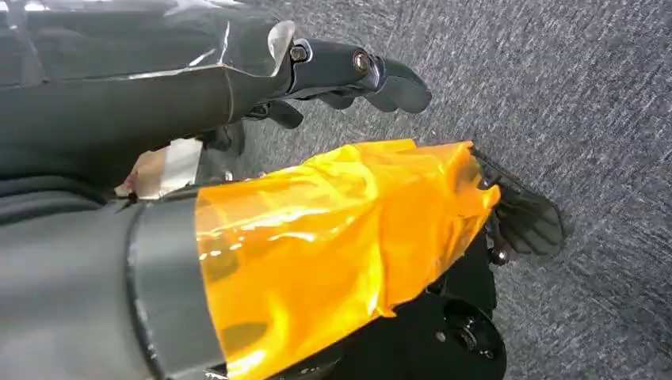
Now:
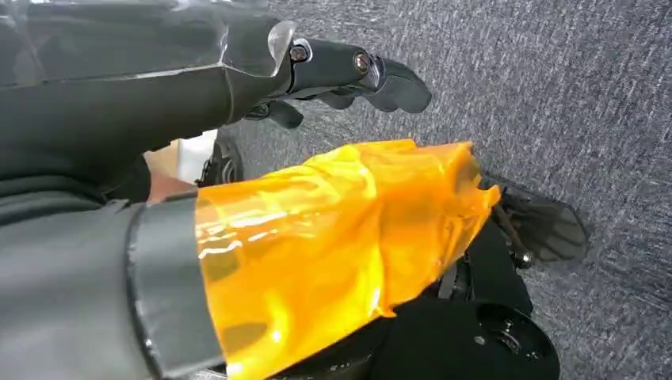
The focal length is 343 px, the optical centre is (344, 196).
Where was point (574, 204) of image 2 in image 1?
[561, 205]
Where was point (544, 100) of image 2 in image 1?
[559, 96]
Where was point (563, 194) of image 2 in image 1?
[553, 193]
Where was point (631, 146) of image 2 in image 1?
[630, 160]
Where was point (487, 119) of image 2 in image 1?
[497, 104]
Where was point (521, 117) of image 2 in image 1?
[531, 109]
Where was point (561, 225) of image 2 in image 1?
[543, 222]
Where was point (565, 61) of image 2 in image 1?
[592, 59]
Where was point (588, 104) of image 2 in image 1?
[601, 109]
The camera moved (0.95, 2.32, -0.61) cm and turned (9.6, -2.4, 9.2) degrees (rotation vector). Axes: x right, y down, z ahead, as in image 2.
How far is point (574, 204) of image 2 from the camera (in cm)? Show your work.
Match in image 1: (561, 205)
Lens distortion: small
With the camera's turn undone = (561, 205) rotated by (-9.6, 2.4, -9.2) degrees = (587, 226)
Parallax in y = 226 - 204 = 22 px
Pixels from centre = 226 - 196 = 30 px
Depth = (focal length * move down - pixels from centre * move ahead) / parallax = (343 * 2.32 - 30 * (-0.61)) / 22 = (795.76 - (-18.3)) / 22 = 814.06 / 22 = 37.0 cm
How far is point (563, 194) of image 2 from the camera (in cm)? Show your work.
Match in image 1: (553, 193)
Lens distortion: small
With the camera's turn undone = (553, 193) rotated by (-9.6, 2.4, -9.2) degrees = (576, 215)
Parallax in y = 215 - 194 = 21 px
Pixels from centre = 215 - 196 = 19 px
Depth = (focal length * move down - pixels from centre * move ahead) / parallax = (343 * 2.32 - 19 * (-0.61)) / 21 = (795.76 - (-11.59)) / 21 = 807.35 / 21 = 38.4 cm
